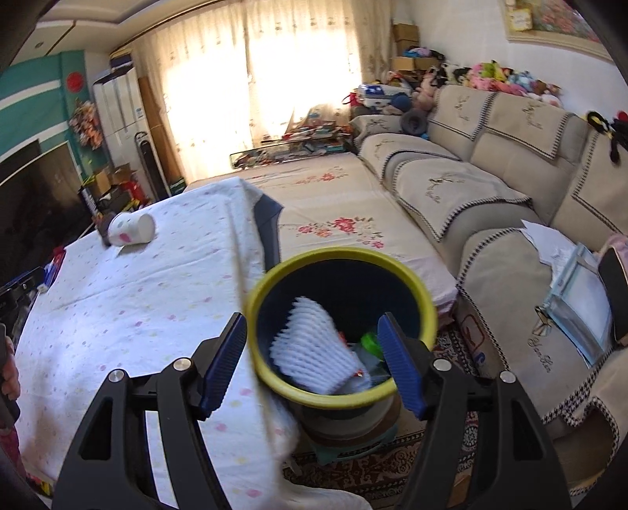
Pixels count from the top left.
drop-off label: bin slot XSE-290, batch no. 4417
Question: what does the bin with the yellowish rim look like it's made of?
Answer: plastic

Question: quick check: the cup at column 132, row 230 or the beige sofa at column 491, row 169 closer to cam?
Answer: The cup

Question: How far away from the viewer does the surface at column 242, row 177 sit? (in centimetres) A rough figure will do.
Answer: 218 centimeters

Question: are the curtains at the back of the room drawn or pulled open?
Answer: they're drawn across the window.

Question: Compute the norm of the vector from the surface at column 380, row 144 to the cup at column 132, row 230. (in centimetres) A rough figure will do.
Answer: 161 centimeters

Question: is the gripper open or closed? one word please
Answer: open

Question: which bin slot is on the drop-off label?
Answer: bin slot XSE-290

